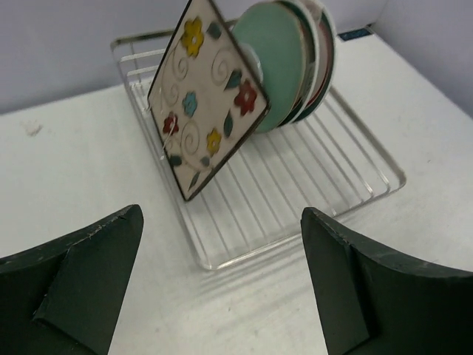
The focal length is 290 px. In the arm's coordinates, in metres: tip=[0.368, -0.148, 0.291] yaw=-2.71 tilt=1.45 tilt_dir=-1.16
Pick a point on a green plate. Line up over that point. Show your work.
Green plate: pixel (268, 27)
Where the gripper would land: (199, 305)
Offset right in the picture: about 0.076 m
Offset up in the picture: about 0.367 m
Picture right, in the arm's axes = (cos(yaw), sin(yaw)) = (cos(-2.71), sin(-2.71)) = (-0.908, -0.418)
Picture up, in the arm's axes = (-sin(yaw), cos(yaw)) = (0.418, -0.908)
Move = offset right * picture right + offset up * picture up = 0.076 * (-0.908, -0.418) + 0.367 * (0.418, -0.908) = (0.084, -0.365) m
Goal = tip + move = (0.368, -0.148) + (0.084, -0.365) = (0.452, -0.513) m
Distance to move = sqrt(0.084^2 + (-0.365)^2) = 0.375 m
Already lined up (within 0.02 m)? 0.375 >= 0.02, so no
